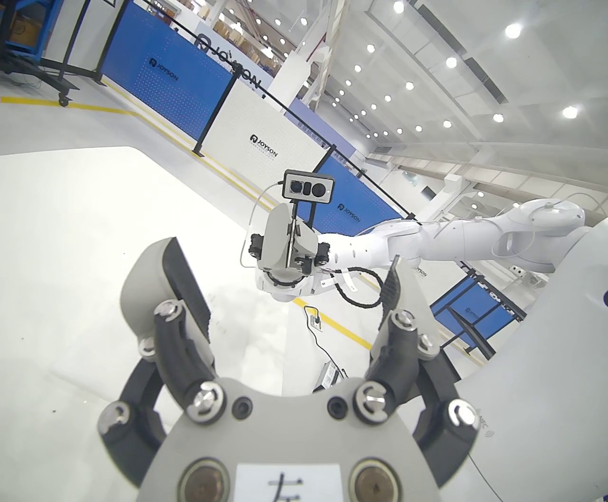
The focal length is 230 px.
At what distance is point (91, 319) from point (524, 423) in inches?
22.44

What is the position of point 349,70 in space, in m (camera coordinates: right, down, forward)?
(1.518, -5.148, 6.232)

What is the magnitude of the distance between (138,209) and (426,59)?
6290mm

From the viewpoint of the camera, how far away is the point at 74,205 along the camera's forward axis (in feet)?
1.190

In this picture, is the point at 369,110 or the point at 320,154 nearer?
the point at 320,154

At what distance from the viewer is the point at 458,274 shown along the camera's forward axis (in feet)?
12.728

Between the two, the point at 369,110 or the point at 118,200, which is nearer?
the point at 118,200

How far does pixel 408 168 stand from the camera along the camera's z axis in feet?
22.132

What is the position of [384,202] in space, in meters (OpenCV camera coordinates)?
(1.295, -0.713, 3.299)

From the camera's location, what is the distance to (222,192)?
9.133 ft

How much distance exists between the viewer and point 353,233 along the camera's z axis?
3525 mm

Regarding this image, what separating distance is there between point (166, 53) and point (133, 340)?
361.3cm

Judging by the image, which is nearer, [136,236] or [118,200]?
[136,236]

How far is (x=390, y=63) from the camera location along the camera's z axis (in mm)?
5057

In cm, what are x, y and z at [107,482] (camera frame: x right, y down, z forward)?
(-16.8, 20.6, 17.6)

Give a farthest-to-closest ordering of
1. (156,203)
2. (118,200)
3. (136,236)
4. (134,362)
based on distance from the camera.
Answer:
(156,203), (118,200), (136,236), (134,362)

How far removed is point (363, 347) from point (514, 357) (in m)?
1.987

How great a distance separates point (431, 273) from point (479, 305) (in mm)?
1228

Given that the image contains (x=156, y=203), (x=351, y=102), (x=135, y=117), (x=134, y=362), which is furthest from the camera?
(x=351, y=102)

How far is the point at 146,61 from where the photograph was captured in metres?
2.584

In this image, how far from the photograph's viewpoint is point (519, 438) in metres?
0.261

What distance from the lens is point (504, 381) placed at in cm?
31.3

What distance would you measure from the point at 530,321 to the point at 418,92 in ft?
22.489
